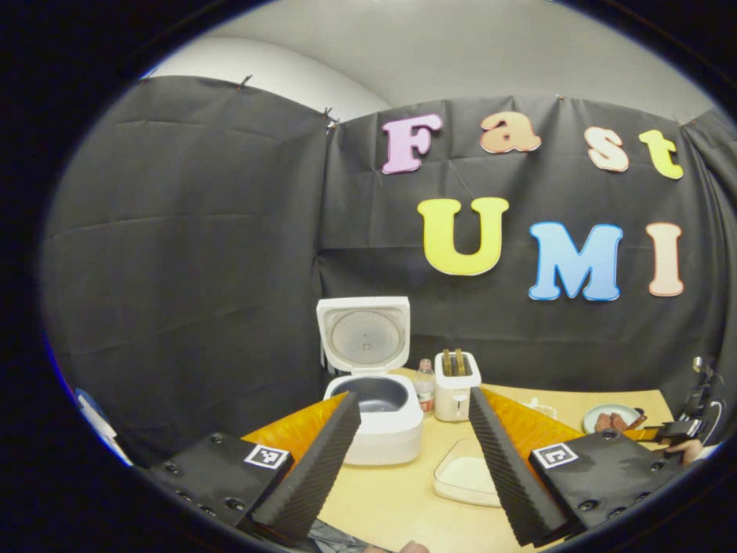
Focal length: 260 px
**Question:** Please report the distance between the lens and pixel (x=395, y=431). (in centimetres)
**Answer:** It's 46 centimetres away.

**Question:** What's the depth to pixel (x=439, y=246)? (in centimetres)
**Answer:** Looks like 98 centimetres.

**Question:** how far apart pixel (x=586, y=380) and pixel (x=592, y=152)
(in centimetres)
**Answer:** Best guess: 108 centimetres.

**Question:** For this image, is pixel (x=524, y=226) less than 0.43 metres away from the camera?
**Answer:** No

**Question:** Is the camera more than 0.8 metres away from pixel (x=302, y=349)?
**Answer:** Yes

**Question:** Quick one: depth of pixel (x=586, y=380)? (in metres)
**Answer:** The depth is 0.66 metres.

